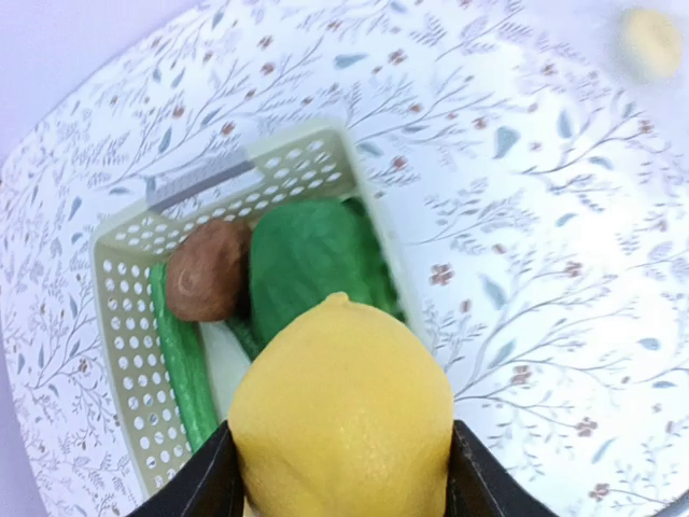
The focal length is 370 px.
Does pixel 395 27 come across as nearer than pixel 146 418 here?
No

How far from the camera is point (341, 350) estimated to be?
0.081 m

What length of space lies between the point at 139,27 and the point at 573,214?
54.4 cm

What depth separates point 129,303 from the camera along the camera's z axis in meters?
0.252

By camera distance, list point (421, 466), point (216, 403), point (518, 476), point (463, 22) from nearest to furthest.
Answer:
point (421, 466) < point (518, 476) < point (216, 403) < point (463, 22)

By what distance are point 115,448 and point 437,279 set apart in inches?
13.86

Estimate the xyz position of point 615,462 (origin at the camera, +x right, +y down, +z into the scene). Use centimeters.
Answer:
(21.6, 16.5, 20.1)

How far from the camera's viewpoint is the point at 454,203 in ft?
0.878

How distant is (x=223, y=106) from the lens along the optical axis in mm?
331

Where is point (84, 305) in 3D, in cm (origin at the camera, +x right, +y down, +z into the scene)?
(-27.7, 5.6, 32.8)

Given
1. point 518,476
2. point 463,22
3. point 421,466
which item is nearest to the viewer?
point 421,466

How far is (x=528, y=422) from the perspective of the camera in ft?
0.741

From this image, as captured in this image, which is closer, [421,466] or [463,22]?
[421,466]

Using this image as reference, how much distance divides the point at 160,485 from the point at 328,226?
21.5 cm

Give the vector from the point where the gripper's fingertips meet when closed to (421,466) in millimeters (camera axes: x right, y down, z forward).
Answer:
(18, -4, -22)

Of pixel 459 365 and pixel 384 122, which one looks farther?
pixel 384 122

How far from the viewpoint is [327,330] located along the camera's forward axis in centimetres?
8.6

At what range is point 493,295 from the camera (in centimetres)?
24.9

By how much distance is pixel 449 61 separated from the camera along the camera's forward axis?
0.953 ft

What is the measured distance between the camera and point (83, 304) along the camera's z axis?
32.8cm

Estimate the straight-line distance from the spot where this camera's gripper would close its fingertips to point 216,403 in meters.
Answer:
0.216

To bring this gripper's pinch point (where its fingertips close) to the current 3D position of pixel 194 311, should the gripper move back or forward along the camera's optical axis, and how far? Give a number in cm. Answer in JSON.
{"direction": "forward", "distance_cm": 13.3}

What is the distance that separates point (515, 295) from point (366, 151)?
0.529 feet

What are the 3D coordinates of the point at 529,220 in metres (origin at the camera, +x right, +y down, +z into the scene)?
(0.142, -0.025, 0.253)

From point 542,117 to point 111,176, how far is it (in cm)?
43.6

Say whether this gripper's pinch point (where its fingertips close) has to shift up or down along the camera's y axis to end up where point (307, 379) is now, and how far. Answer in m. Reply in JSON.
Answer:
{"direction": "up", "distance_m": 0.025}

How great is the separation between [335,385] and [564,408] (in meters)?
0.239
